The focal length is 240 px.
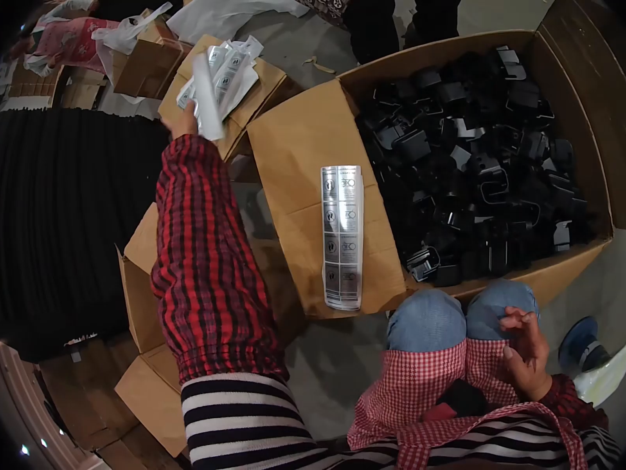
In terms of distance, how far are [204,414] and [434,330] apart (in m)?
0.316

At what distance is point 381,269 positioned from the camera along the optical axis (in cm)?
47.0

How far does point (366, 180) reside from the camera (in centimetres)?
45.8

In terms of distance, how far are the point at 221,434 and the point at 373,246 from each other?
0.426 meters

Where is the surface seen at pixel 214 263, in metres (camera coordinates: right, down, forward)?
(-0.087, 0.025, 0.199)

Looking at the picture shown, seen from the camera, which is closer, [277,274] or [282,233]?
[282,233]

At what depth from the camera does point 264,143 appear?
528 mm

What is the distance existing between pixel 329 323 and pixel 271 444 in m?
0.730

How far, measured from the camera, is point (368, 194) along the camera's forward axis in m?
0.463

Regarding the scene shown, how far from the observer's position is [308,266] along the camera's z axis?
0.534 metres

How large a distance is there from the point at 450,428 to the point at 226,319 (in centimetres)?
28.2

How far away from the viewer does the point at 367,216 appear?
474 mm

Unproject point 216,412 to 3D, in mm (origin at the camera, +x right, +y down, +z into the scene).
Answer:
(-66, 117, 118)

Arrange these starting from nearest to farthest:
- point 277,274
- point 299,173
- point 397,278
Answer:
1. point 397,278
2. point 299,173
3. point 277,274

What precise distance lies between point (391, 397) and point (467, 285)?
31.0 centimetres

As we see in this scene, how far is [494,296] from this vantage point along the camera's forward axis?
28.5cm

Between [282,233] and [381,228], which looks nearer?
[381,228]

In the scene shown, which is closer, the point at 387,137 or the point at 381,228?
the point at 381,228

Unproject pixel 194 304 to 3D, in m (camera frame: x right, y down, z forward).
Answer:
(-0.096, 0.055, 0.172)

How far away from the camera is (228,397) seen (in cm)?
12.8

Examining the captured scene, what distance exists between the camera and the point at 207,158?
29.5 centimetres

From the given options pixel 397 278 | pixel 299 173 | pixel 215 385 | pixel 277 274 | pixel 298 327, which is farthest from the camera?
pixel 298 327

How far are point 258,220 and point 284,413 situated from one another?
77.0 cm
